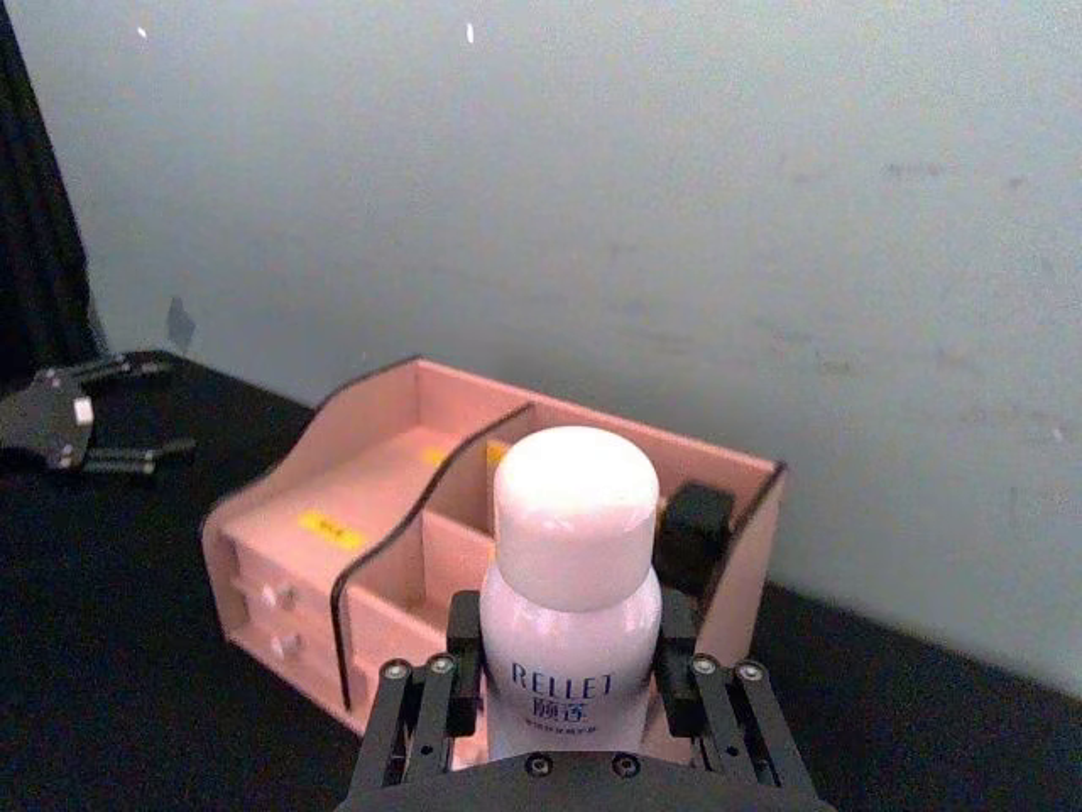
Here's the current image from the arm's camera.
Tell me the width of the lid in the real world.
It's about 3.1 cm across.

